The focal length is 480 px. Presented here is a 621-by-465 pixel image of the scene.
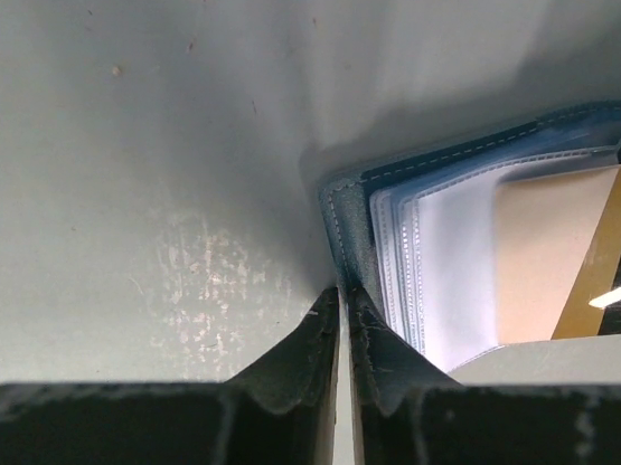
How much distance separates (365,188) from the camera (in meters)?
0.120

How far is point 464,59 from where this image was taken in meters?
0.105

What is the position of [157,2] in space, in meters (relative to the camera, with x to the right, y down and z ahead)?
(-0.026, -0.040, 0.085)

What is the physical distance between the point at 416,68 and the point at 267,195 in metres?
0.045

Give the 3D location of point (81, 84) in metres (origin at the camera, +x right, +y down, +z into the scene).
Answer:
(-0.042, -0.027, 0.092)

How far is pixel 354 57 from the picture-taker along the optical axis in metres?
0.099

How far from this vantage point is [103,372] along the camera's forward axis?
0.150 meters

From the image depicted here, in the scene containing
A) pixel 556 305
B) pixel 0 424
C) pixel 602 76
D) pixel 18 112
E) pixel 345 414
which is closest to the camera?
pixel 0 424

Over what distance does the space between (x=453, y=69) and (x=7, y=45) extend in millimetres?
86

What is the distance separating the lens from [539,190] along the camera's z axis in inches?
4.58

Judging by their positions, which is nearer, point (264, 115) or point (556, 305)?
point (264, 115)

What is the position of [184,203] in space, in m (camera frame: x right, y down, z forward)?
(-0.029, -0.007, 0.115)

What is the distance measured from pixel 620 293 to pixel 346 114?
0.106m

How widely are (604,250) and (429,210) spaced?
5.7 cm

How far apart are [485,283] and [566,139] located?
4.8 centimetres

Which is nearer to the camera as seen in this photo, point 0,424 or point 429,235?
point 0,424

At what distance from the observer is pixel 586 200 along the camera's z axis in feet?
0.386

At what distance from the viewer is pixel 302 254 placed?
0.443 ft

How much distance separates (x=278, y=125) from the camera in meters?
0.106

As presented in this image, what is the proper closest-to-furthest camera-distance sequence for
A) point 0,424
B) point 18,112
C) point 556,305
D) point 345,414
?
1. point 0,424
2. point 18,112
3. point 556,305
4. point 345,414

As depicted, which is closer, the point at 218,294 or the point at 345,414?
the point at 218,294

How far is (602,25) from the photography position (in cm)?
10.6
